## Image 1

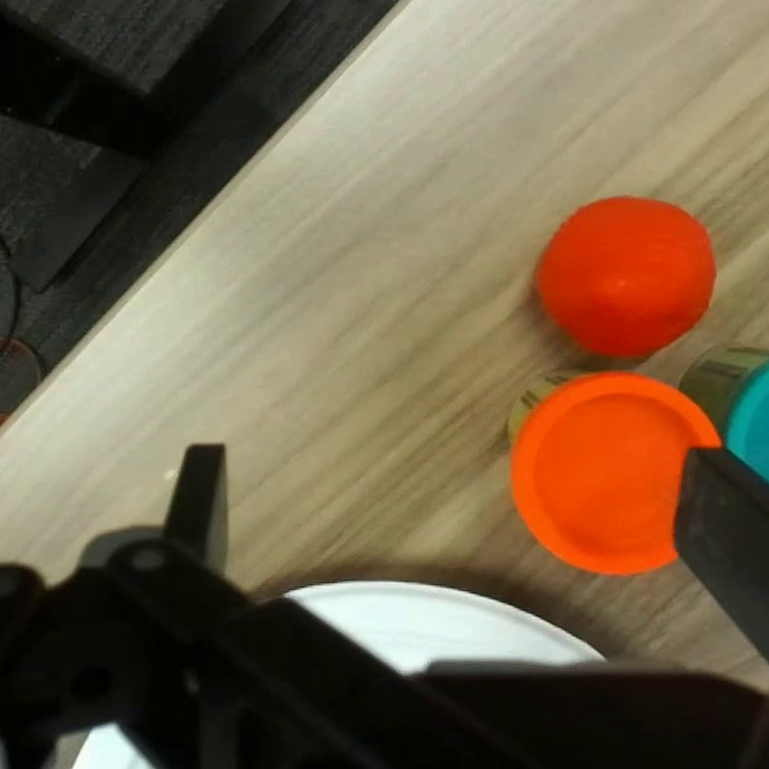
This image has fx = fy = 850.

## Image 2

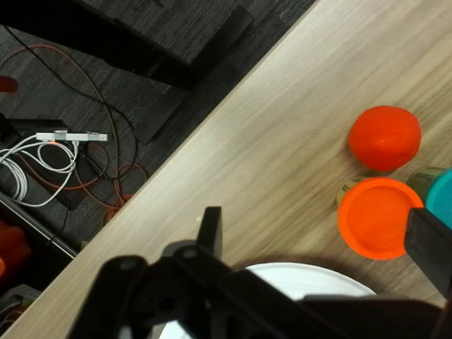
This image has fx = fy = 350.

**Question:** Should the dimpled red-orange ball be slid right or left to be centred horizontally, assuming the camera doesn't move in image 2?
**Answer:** left

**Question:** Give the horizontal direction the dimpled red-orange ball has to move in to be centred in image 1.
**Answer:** left

